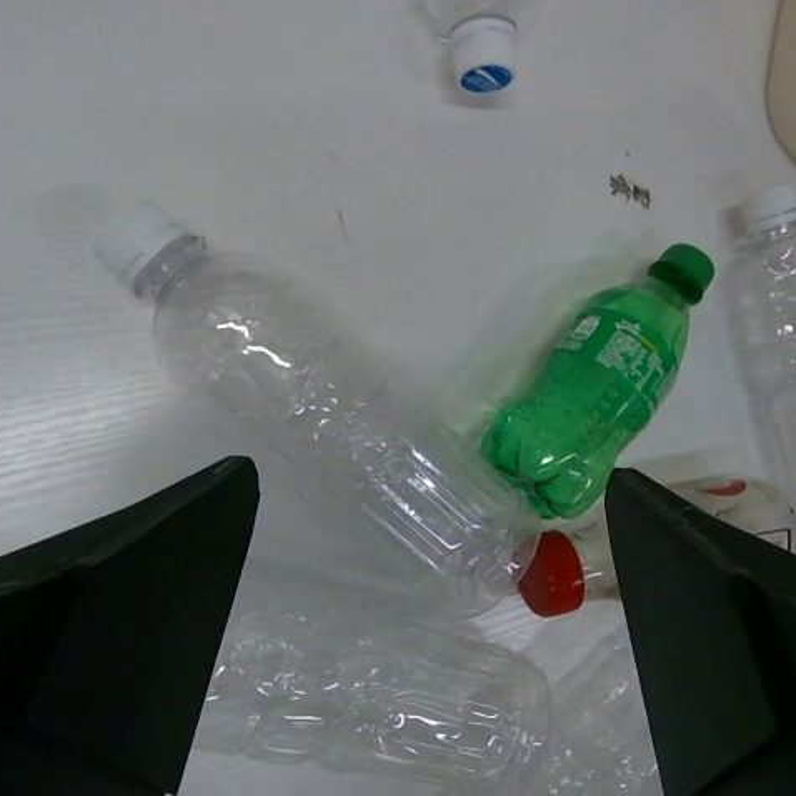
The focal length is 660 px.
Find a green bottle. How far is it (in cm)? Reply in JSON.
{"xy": [557, 438], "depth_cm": 29.5}
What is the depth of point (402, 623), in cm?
31.0
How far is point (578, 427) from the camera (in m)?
0.297
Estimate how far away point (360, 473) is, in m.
0.306
